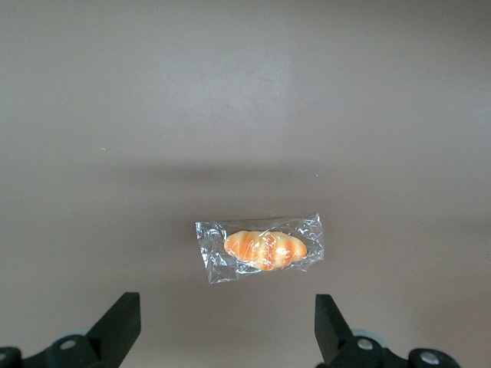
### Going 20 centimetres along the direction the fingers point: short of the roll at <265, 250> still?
yes

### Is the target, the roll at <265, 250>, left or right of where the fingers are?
right

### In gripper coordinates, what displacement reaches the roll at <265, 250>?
right by 4.0 centimetres, then down by 9.1 centimetres, then forward by 28.3 centimetres

